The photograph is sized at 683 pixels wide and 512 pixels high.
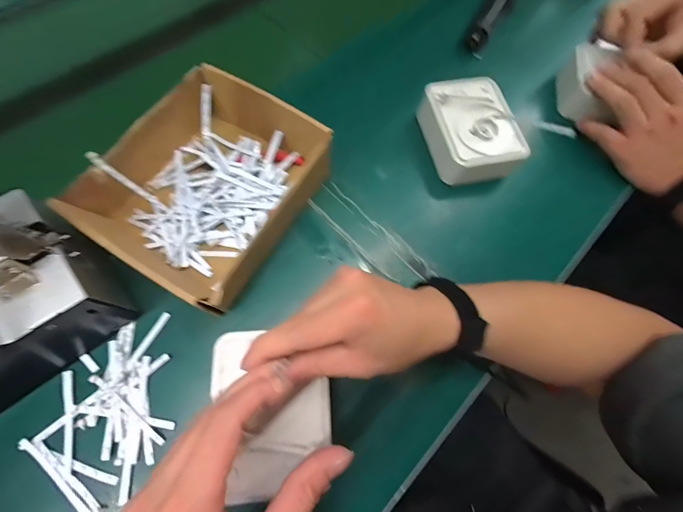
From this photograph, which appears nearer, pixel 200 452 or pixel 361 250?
pixel 200 452

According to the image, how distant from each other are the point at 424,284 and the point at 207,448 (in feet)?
0.650

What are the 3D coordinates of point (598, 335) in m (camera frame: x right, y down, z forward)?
(0.230, 0.070, 0.260)

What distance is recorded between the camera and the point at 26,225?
235 millimetres

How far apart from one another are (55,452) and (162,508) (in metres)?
0.220

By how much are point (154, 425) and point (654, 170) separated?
2.066ft

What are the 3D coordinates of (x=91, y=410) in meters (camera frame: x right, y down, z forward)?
(-0.224, 0.139, 0.262)

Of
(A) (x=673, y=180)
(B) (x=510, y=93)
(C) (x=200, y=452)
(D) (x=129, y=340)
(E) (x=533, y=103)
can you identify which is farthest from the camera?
(B) (x=510, y=93)

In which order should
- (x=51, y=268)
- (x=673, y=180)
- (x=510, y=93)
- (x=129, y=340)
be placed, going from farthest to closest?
(x=510, y=93) → (x=673, y=180) → (x=129, y=340) → (x=51, y=268)

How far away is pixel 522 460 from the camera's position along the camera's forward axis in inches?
15.24

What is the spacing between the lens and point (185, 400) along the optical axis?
27.6 centimetres

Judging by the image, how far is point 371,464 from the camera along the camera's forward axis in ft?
0.978

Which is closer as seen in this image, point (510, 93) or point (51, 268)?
point (51, 268)

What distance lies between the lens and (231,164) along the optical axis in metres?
0.337

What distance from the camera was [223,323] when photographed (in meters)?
0.299

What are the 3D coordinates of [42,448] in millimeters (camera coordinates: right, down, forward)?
(-259, 166, 252)

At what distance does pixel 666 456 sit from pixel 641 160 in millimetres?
340

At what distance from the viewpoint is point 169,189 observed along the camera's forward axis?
1.161 feet

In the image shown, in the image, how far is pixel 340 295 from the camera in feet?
0.613

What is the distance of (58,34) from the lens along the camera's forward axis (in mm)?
454

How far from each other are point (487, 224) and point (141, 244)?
1.947ft

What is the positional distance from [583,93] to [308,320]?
47.8cm

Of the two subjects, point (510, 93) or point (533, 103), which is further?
point (510, 93)
